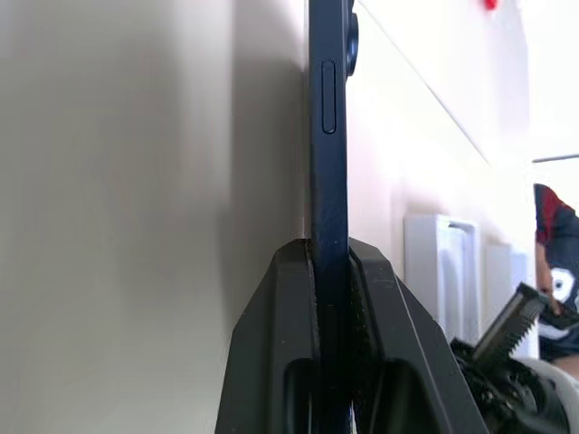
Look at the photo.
closer to camera: the surface at (x=165, y=188) or the surface at (x=378, y=271)?
Answer: That would be the surface at (x=378, y=271).
From the camera, how far is the surface at (x=391, y=317)?
Answer: Depth: 6.2 cm.
What is the depth value of the surface at (x=177, y=235)?
Answer: About 9.8 cm from the camera.
What's the depth of the surface at (x=151, y=89) in this frame?
Answer: It's roughly 9.8 cm from the lens.
How far from the camera would you say the surface at (x=304, y=293) is?
Answer: Somewhere near 6.7 cm.
What's the as-the-crow-flies distance from the surface at (x=151, y=89) to the surface at (x=329, y=90)?
Answer: The distance is about 5.1 cm.
From where this photo was taken, how far away is the surface at (x=329, y=90)?
Answer: Depth: 8.0 cm.
Calculate the distance from the surface at (x=378, y=271) to the surface at (x=165, y=188).
Answer: It comes to 6.0 cm.
